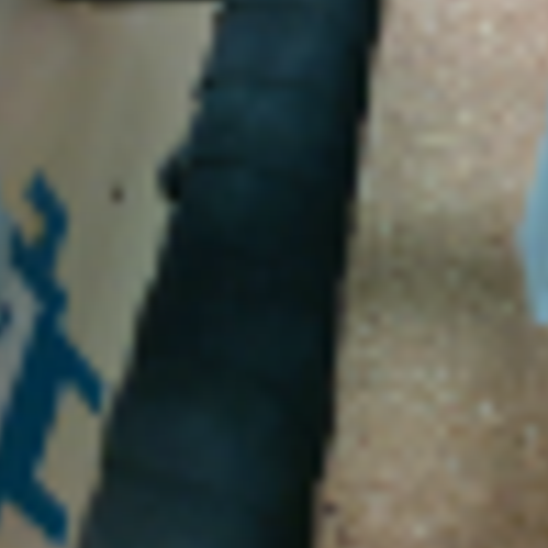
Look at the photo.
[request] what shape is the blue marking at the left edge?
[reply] It's an irregular, jagged shape with angular branches sticking out.
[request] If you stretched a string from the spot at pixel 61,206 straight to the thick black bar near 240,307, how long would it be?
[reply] 4.1 inches
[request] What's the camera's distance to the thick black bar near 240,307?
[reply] 6.6 inches
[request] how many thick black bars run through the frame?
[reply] just one
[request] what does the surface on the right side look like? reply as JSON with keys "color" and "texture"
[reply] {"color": "tan-brown", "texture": "speckled"}
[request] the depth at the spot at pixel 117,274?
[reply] 11.1 inches
